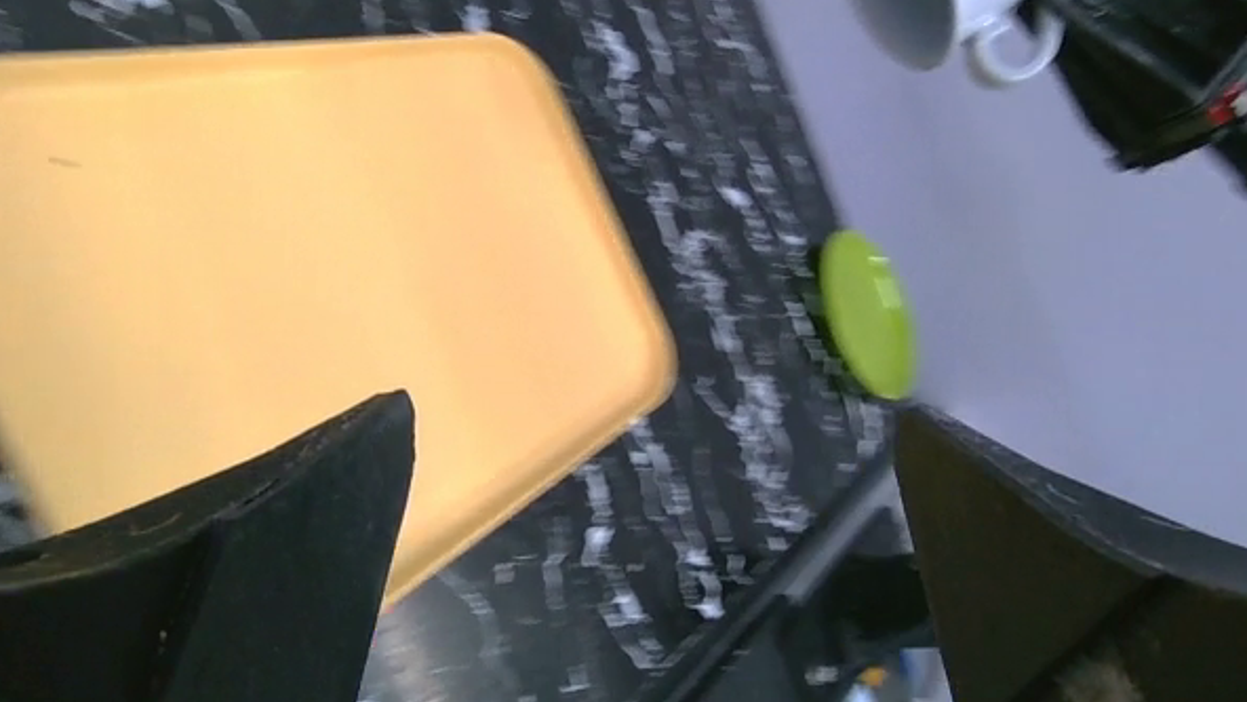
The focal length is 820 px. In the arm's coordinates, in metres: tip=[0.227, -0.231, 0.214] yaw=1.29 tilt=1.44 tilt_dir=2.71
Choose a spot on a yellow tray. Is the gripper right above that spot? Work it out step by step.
Yellow tray: pixel (249, 237)
Where the gripper would land: (176, 568)
Offset right in the picture ≈ -0.010 m, ignoring height (the point only appears right of the landing spot because of the viewpoint)
Offset up in the picture ≈ 0.123 m
Picture right, in the arm's axes = (cos(yaw), sin(yaw)) = (cos(1.29), sin(1.29)) = (0.277, 0.961)
Picture up, in the arm's axes = (-sin(yaw), cos(yaw)) = (-0.961, 0.277)
Move = offset right × picture right + offset up × picture up = -0.010 × (0.277, 0.961) + 0.123 × (-0.961, 0.277) = (-0.121, 0.024) m
Goal = tip + move = (0.227, -0.231) + (-0.121, 0.024) = (0.106, -0.207) m
Distance to move = √((-0.121)² + 0.024²) = 0.123 m
Lined up (within 0.02 m)? 0.123 ≥ 0.02, so no
